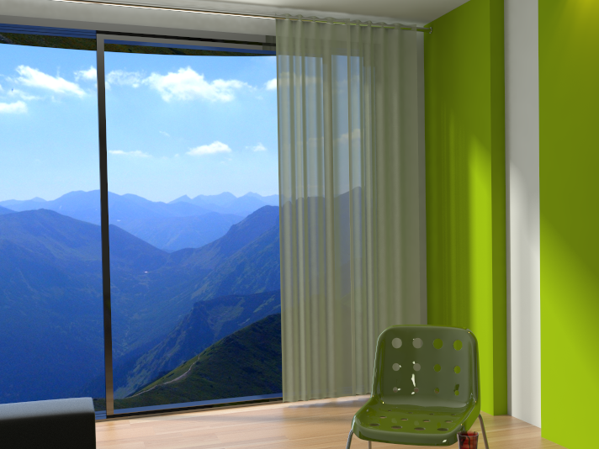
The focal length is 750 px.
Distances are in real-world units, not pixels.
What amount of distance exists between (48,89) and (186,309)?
142 inches

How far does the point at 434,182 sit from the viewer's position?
5.27 m

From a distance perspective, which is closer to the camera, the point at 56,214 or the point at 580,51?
the point at 580,51

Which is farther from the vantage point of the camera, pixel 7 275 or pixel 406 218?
pixel 7 275

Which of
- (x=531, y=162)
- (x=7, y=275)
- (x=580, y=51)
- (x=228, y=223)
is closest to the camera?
(x=580, y=51)

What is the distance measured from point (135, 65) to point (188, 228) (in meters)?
2.44

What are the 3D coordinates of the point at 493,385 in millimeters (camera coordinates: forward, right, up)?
(4553, 1207, -1003)

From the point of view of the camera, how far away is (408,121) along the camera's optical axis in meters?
5.22

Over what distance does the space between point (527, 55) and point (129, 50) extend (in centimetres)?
767

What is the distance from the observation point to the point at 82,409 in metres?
2.49

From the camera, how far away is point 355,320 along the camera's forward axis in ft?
16.8

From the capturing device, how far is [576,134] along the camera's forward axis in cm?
377

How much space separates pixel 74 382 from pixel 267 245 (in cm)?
333

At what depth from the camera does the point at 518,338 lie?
4.46m

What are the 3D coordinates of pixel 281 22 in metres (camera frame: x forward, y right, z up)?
(4.98, -0.12, 1.33)

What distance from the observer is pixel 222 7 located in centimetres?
496

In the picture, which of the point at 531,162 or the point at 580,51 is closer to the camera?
the point at 580,51

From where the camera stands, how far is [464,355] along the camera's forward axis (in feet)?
10.4

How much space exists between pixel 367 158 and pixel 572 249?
175 centimetres

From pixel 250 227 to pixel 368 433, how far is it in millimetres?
8314

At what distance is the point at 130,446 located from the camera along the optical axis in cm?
417

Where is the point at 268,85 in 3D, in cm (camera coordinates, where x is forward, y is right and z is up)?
(1108, -44, 204)

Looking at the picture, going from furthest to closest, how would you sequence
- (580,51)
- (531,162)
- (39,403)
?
(531,162), (580,51), (39,403)
